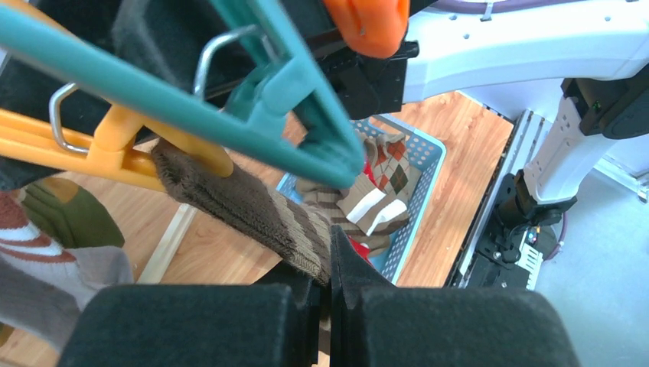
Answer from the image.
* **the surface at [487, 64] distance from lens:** 23.8 centimetres.
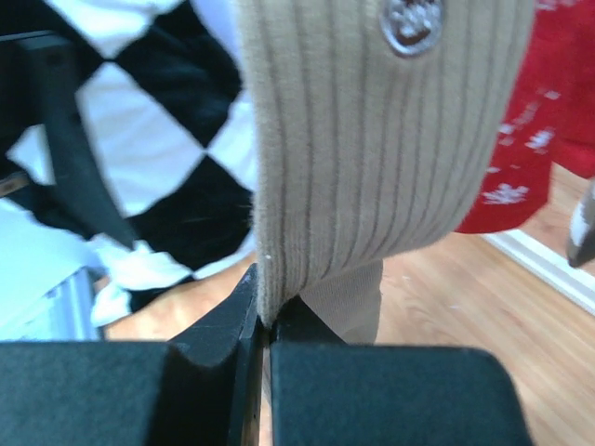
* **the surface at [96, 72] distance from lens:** 37.6 centimetres.
